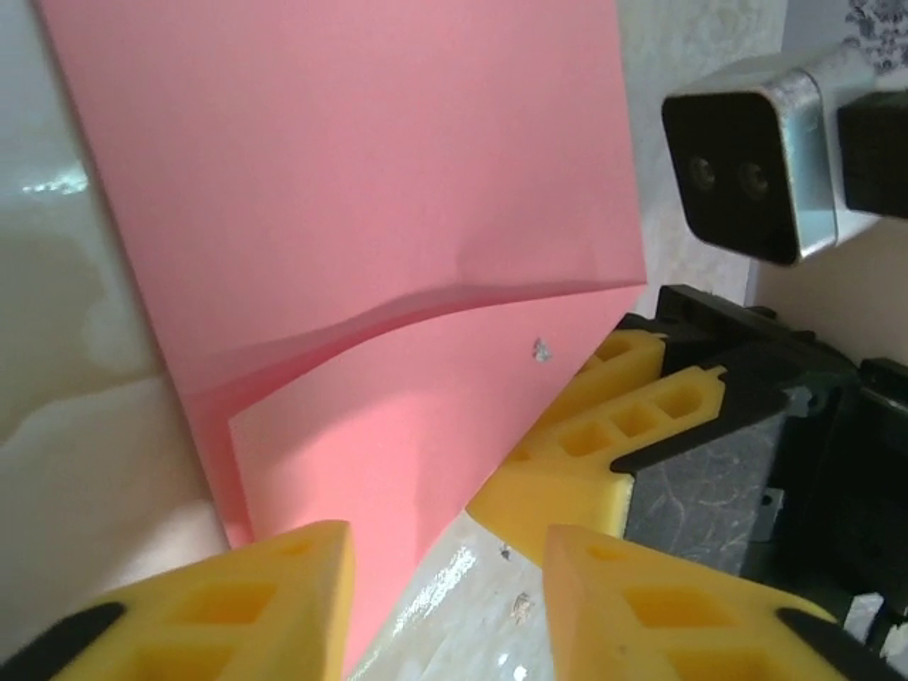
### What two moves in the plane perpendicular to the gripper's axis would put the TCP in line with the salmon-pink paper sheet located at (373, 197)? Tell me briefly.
Shift 15mm to the left and 49mm up.

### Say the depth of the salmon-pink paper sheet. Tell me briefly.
111mm or so.

